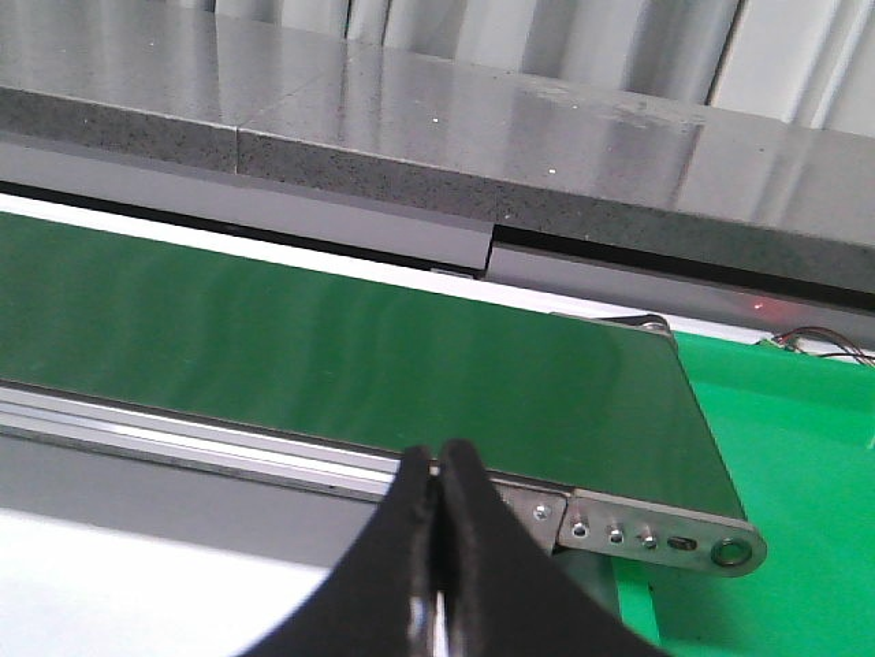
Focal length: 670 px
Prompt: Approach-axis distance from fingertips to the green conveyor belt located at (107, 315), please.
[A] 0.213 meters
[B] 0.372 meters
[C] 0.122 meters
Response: [A]

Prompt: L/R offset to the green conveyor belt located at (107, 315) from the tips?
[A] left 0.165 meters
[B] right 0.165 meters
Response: [A]

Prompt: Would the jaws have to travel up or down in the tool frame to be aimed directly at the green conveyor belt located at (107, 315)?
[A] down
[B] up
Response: [A]

